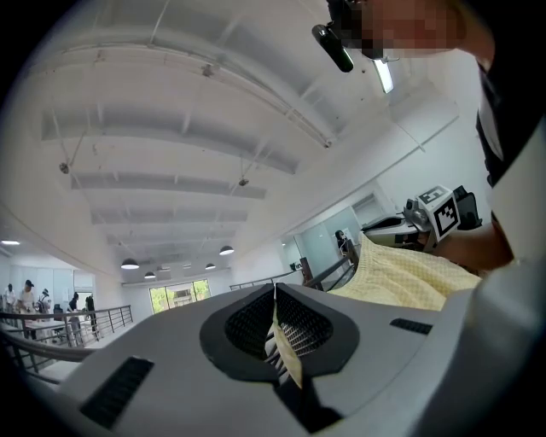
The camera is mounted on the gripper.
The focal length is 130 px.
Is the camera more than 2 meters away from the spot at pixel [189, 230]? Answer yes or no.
Yes
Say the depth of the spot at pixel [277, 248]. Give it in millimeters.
Around 4932 millimeters
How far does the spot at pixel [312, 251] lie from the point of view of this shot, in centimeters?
Around 567.6 centimeters
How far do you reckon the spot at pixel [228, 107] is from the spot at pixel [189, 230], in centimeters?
Around 470.4 centimeters
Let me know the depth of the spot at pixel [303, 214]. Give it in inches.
Around 144.5 inches
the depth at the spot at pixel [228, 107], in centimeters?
Around 167.7 centimeters
